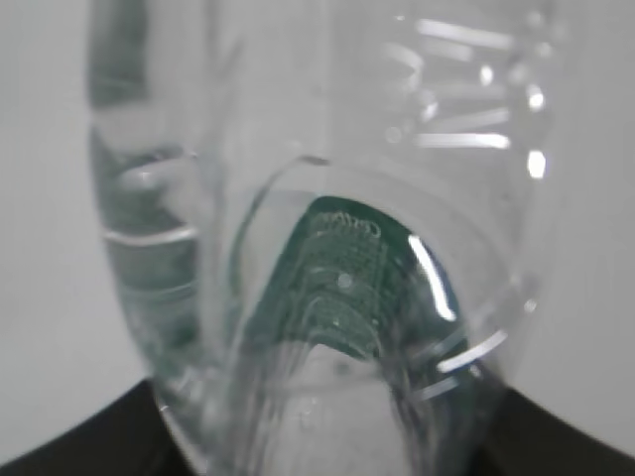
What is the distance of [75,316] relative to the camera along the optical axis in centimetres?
34.4

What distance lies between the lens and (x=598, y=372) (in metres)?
0.309

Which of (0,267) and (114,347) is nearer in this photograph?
(0,267)

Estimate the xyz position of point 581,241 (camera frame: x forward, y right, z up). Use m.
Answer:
(0.311, 0.166, -0.014)

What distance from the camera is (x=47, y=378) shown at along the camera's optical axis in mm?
320

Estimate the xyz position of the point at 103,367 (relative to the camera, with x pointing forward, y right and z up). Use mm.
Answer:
(376, -165, -113)

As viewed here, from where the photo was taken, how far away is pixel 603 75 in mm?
311

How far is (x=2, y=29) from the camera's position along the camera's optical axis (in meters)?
0.251

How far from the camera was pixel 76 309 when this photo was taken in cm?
34.5

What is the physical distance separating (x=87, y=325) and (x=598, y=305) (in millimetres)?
347

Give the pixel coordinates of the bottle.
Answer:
(327, 249)

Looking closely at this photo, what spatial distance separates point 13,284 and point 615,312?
0.363 meters

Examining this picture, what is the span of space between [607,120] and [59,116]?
1.123ft

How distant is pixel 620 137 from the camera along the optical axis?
0.310 m

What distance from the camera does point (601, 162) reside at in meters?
0.311

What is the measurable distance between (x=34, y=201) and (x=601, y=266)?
1.144ft
